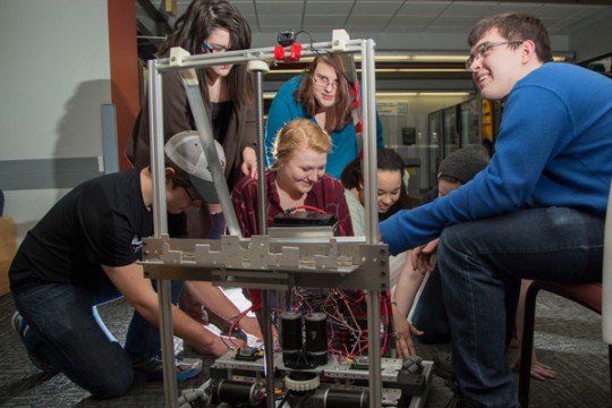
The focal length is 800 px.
Check if the eyeglasses near (485, 50) is closer to camera than the jeans near (85, 336).
Yes.
Check if the gray baseball cap is closer to camera than the sneaker near (158, 368).
Yes.
Check if the spot at pixel (469, 308) is closer to camera than the spot at pixel (68, 243).
Yes.
What's the depth to the spot at pixel (535, 132)? (Unit: metres) A rough figure will do.
The depth is 2.0 m.
Please estimate how far the jeans near (85, 336) lies from the gray baseball cap near (195, 162). (Unit: metres) A rough figure will do.
~0.8 m
Tell me how far into the scene the spot at pixel (476, 268) sits, measured from the camera. (Unit: metres) A rough figure will do.
The depth is 2.0 m.
